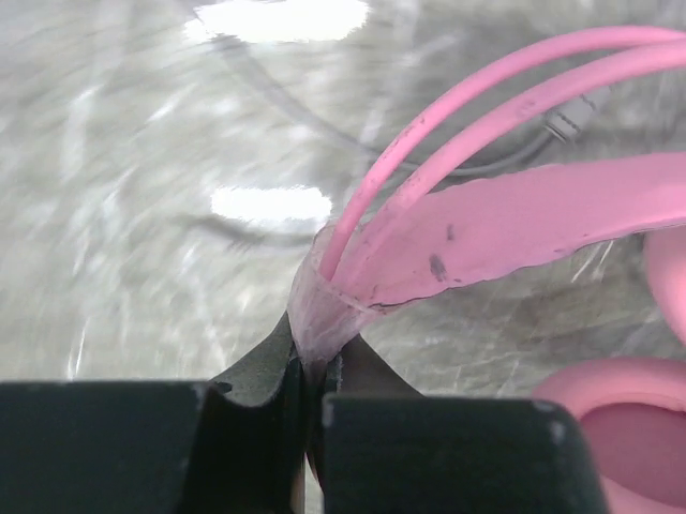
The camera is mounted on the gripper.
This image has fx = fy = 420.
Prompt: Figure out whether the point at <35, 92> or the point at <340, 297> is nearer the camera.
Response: the point at <340, 297>

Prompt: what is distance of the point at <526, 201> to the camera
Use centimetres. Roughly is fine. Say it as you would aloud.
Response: nine centimetres

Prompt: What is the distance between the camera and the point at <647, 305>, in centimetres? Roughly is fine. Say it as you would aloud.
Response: twenty-three centimetres

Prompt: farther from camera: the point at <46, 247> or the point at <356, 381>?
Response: the point at <46, 247>

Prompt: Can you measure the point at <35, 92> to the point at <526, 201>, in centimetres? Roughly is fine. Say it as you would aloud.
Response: twenty-three centimetres

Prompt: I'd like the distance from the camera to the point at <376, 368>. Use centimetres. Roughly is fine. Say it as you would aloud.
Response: nine centimetres

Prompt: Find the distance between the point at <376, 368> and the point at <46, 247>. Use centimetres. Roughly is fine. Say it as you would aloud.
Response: twenty-three centimetres

